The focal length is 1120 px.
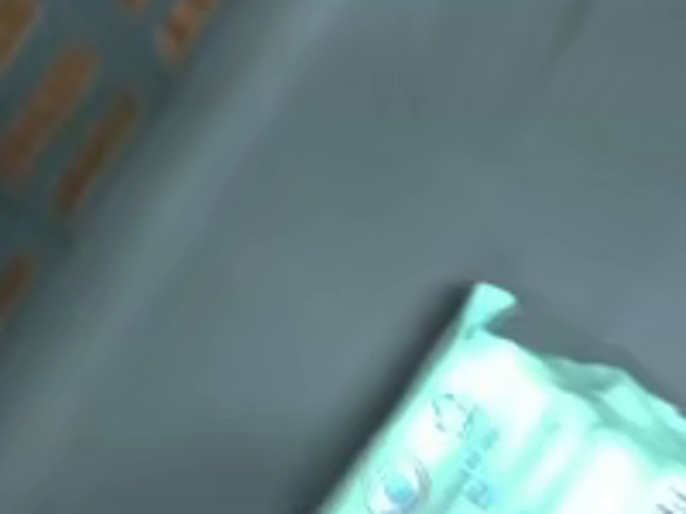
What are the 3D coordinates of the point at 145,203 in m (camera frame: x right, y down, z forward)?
(-0.041, -0.011, 0.231)

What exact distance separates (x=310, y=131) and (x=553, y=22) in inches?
2.20

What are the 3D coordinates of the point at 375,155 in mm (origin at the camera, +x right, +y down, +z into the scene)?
(7, -21, 236)

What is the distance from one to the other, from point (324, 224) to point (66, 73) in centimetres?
6.7

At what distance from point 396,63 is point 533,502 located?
0.10 metres

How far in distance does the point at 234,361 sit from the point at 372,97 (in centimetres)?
6.3

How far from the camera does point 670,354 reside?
0.733 ft

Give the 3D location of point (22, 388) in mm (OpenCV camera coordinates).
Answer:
(-66, 27, 227)

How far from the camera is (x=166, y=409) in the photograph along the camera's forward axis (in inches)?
9.09

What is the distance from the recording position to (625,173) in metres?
0.23

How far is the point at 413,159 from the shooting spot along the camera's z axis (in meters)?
0.23

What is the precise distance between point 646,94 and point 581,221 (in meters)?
0.03

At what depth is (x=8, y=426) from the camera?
0.747 feet

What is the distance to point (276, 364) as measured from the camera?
0.23m

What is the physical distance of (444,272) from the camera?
230mm

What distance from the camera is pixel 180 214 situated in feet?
0.77

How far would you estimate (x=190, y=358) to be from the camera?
232 mm
